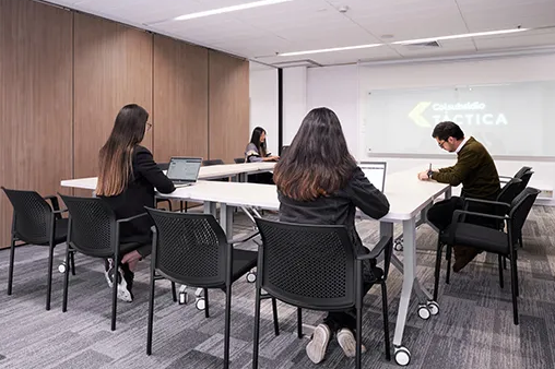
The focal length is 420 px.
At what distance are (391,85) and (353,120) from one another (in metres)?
1.06

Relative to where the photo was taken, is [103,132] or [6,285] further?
[103,132]

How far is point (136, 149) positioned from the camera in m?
2.84

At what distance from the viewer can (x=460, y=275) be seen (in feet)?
11.6

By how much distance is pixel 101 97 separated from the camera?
522 cm

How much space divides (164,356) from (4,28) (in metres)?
3.85

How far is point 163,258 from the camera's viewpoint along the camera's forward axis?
231 centimetres

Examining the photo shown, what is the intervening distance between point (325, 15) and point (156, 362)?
4.26m

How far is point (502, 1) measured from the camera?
437cm

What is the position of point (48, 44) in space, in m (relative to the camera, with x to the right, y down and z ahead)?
(-2.55, -1.57, 4.63)

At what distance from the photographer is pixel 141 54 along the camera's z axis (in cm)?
571

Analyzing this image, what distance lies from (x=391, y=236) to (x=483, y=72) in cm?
622

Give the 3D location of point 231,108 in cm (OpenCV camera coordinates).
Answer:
(-83, -139, 748)

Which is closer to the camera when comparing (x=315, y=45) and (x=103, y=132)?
(x=103, y=132)

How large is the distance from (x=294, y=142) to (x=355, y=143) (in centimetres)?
680

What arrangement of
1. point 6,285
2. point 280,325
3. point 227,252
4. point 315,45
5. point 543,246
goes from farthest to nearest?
1. point 315,45
2. point 543,246
3. point 6,285
4. point 280,325
5. point 227,252

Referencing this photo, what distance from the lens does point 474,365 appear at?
2161 mm

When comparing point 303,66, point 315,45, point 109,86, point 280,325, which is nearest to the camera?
point 280,325

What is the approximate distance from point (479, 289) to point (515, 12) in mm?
3536

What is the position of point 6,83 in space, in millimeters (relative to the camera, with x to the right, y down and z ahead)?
(-2790, -1049, 4327)

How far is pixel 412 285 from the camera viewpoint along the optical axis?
2.45m

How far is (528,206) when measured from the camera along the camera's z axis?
2.81 m

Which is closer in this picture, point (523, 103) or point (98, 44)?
point (98, 44)
